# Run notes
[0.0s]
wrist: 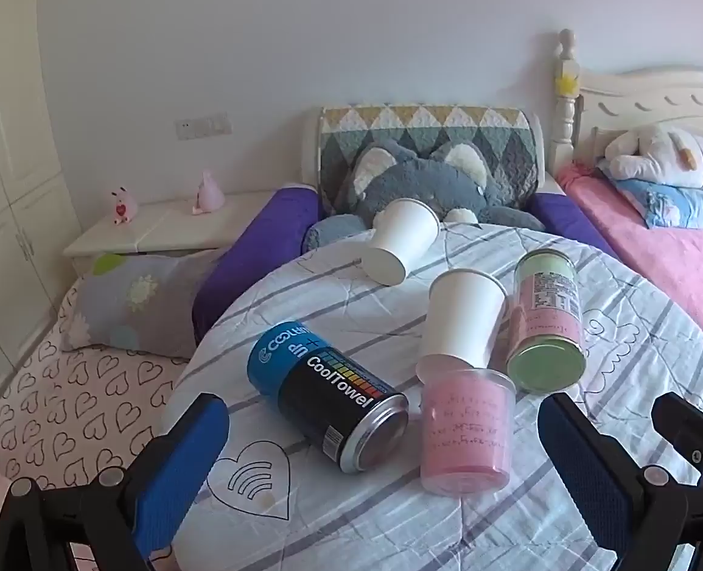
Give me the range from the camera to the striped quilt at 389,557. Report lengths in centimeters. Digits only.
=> 18.1
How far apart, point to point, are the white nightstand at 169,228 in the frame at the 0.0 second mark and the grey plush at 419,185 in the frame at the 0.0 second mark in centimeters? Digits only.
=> 89.6
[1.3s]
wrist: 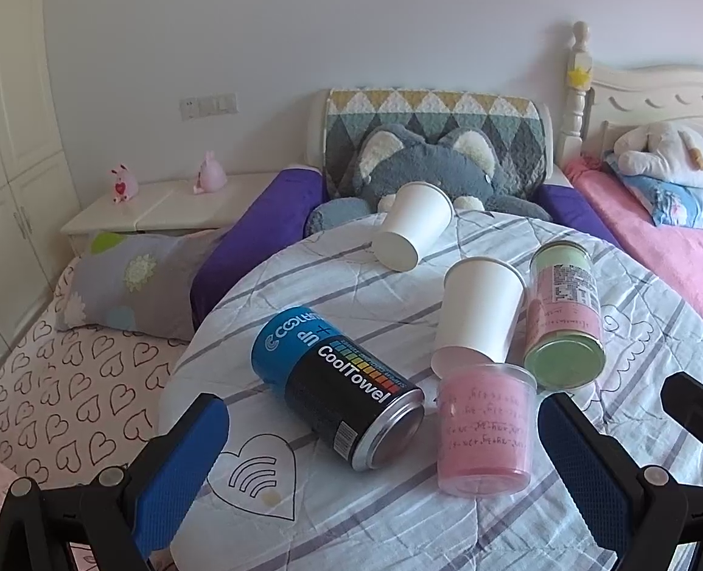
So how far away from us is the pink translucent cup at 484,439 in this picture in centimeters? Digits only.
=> 18.3
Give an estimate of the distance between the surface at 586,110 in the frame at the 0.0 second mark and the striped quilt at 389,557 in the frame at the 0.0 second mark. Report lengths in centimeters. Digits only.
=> 136.1
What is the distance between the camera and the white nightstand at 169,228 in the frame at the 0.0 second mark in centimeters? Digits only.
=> 124.8
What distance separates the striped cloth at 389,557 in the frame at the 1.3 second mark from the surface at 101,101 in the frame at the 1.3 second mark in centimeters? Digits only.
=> 184.6
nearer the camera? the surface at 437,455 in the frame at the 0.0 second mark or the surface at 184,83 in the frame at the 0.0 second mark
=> surface at 437,455 in the frame at the 0.0 second mark
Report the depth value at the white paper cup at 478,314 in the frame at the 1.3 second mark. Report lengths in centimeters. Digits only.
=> 26.0
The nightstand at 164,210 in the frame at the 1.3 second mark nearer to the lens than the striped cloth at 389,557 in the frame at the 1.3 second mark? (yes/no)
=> no
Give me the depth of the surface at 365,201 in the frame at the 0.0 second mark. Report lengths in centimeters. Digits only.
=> 100.3
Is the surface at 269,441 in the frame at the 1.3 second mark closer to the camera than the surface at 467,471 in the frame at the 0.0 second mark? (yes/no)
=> no
